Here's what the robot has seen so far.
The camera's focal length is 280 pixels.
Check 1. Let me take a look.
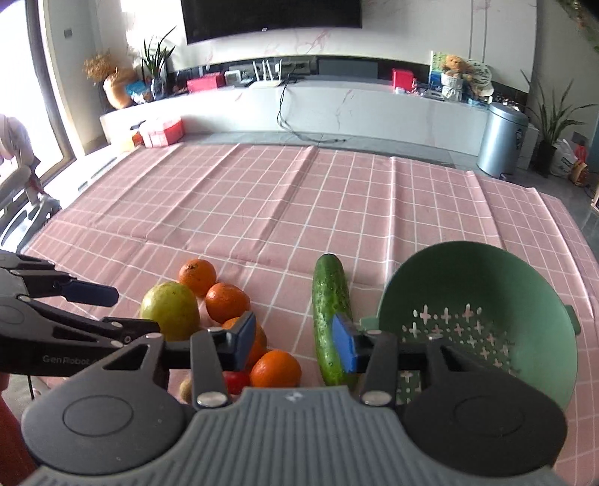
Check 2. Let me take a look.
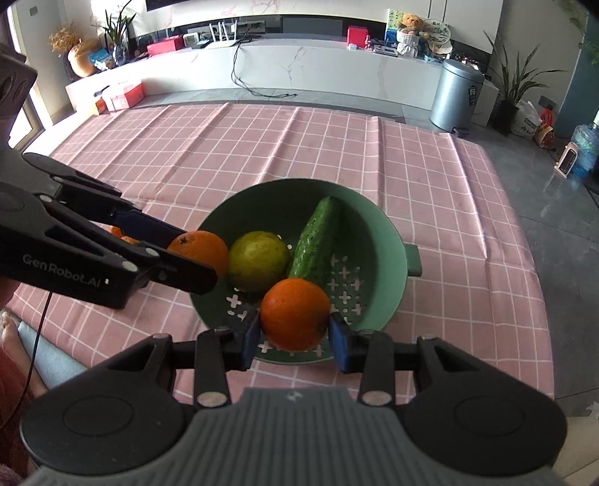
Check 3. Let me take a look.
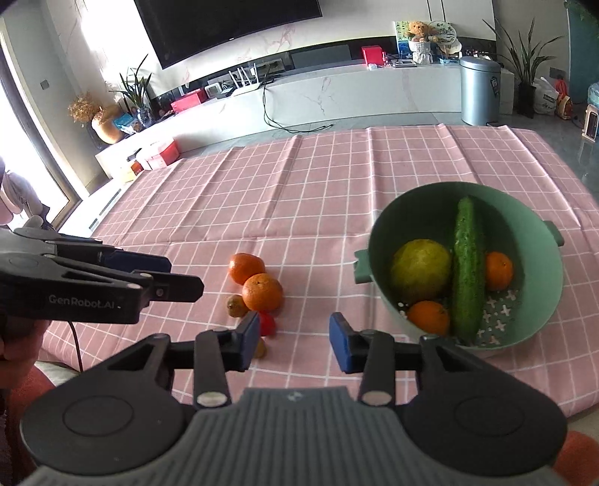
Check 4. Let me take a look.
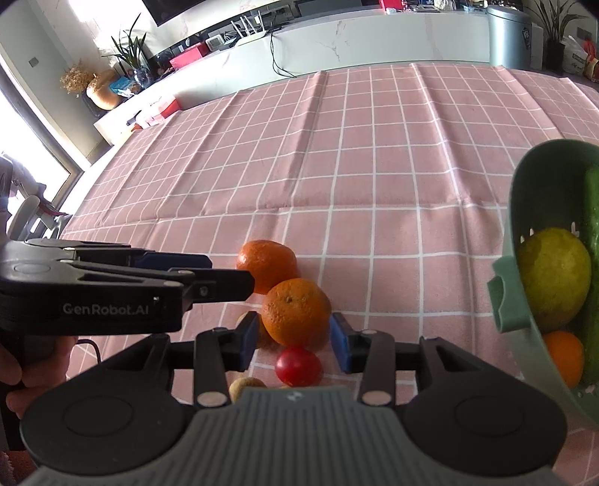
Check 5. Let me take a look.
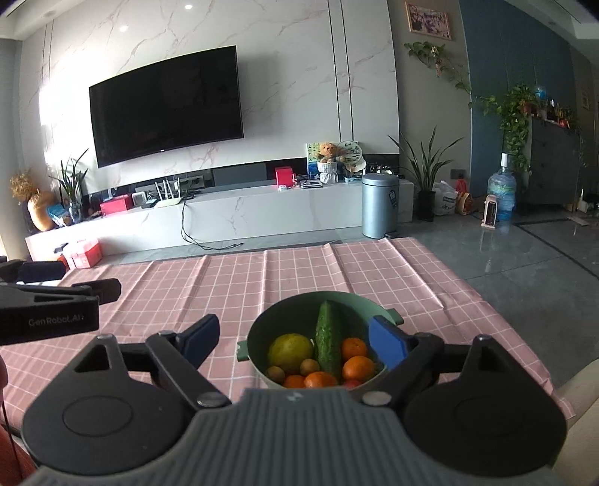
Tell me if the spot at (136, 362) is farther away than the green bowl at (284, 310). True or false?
False
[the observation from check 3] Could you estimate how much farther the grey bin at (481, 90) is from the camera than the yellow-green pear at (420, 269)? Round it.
Something like 84 centimeters.
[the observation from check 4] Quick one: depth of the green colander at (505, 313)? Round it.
About 9 centimeters.
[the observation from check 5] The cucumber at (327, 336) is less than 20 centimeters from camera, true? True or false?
False
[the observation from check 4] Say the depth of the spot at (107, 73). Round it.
That's 156 centimeters.
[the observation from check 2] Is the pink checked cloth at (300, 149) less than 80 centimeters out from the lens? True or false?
True
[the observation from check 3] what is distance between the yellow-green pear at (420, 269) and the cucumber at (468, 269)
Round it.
roughly 5 centimeters
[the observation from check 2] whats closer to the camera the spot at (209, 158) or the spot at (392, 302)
The spot at (392, 302), it seems.
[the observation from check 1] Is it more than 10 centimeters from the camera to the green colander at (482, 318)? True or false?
True
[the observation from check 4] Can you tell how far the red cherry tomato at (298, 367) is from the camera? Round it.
I'd say 16 centimeters.
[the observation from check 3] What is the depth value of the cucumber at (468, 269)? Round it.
It's roughly 23 centimeters from the lens.
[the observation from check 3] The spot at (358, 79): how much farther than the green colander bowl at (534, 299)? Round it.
Depth difference is 122 centimeters.
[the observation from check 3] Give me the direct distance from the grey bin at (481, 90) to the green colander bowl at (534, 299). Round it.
The distance is about 148 centimeters.
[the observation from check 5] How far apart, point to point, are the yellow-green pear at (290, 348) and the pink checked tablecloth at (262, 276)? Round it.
Close to 31 centimeters.
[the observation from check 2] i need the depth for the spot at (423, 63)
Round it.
Maybe 124 centimeters.
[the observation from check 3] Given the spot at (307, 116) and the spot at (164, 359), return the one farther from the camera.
The spot at (307, 116), I'd say.
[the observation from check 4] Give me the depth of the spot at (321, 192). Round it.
26 centimeters or so.
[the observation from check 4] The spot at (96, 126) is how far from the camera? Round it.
I'd estimate 190 centimeters.
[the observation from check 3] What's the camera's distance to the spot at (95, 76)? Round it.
167 centimeters from the camera.
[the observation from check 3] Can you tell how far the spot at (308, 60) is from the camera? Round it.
It's roughly 161 centimeters from the lens.
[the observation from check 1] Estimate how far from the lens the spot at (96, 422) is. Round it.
4 centimeters or so.
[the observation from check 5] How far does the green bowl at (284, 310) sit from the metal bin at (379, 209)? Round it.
Best guess: 144 centimeters.
